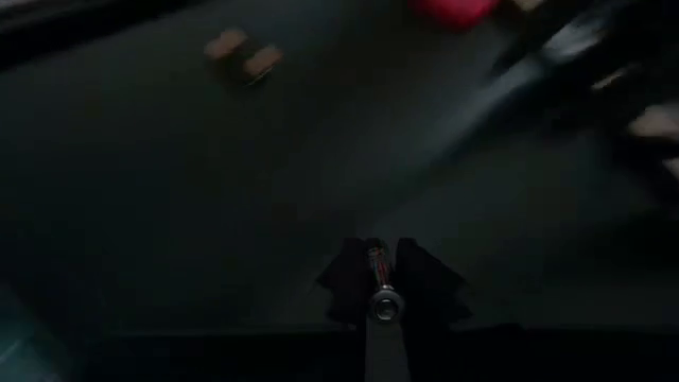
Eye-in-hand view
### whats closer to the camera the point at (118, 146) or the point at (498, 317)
the point at (498, 317)

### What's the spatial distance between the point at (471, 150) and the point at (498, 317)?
14.9 inches

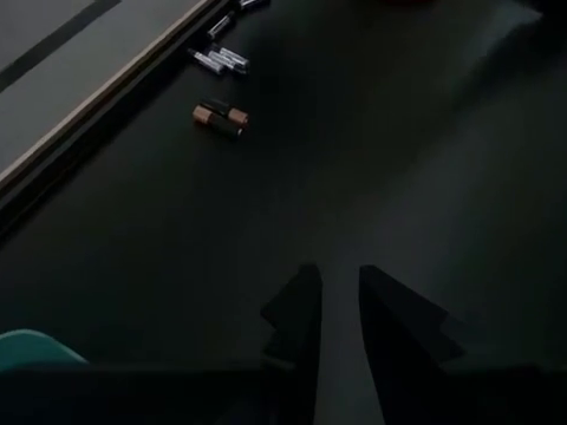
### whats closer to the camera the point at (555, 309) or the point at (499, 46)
the point at (555, 309)

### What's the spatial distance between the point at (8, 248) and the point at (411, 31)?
18.6 inches

